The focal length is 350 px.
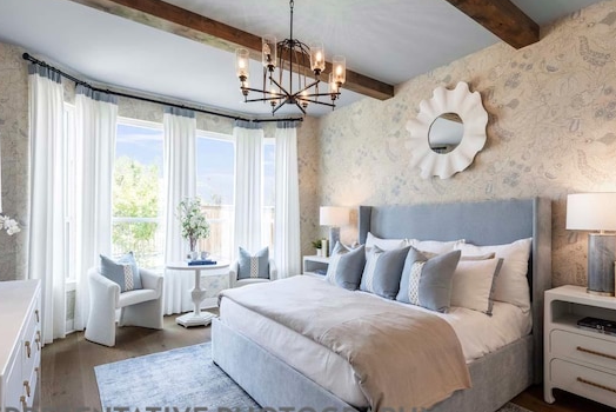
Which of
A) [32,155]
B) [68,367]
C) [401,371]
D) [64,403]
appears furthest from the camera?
[32,155]

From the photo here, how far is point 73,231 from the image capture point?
396 centimetres

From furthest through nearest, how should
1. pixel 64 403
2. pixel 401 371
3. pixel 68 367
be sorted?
pixel 68 367, pixel 64 403, pixel 401 371

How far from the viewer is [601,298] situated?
211cm

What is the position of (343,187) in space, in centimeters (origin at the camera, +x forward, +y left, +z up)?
(487, -51, 24)

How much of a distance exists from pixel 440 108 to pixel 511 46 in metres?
0.79

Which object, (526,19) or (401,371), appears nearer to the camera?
(401,371)

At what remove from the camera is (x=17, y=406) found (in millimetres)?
1384

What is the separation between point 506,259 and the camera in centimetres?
258

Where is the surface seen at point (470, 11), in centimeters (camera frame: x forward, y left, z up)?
(234, -109, 129)

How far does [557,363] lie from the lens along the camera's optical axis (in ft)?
7.37

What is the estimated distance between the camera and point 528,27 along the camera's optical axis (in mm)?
2660

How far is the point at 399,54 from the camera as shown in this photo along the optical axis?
334cm

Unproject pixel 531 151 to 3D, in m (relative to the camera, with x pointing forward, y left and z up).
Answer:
(2.81, -1.83, 0.44)

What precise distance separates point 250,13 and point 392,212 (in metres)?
2.35

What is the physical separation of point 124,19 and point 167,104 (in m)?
1.81

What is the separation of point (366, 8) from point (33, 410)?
344 cm

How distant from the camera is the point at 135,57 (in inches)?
138

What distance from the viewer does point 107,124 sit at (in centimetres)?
416

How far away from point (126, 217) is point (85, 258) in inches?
27.4

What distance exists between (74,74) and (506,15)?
4.14 m

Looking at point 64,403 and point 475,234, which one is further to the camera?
point 475,234
